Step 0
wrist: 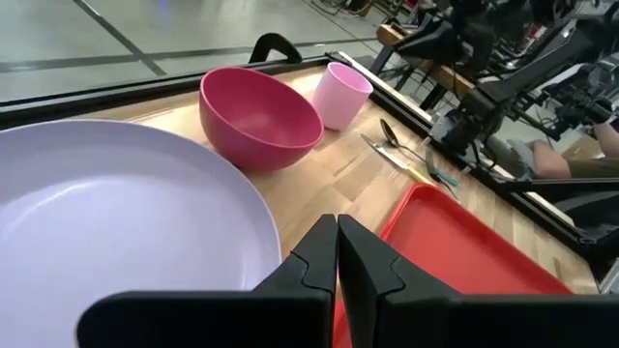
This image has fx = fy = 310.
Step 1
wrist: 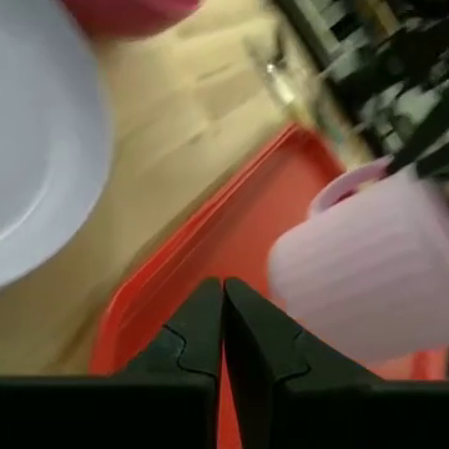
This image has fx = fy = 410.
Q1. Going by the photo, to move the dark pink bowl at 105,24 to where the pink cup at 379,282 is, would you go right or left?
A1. right

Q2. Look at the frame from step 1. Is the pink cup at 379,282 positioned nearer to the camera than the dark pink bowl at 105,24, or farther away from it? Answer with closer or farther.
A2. closer

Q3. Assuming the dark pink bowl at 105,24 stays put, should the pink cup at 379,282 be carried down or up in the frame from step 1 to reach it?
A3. up

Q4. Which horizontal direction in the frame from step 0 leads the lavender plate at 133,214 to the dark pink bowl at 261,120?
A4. right

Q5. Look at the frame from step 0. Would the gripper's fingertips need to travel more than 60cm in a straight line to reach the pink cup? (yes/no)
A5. no

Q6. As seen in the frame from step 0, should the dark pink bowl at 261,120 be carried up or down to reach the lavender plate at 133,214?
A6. down

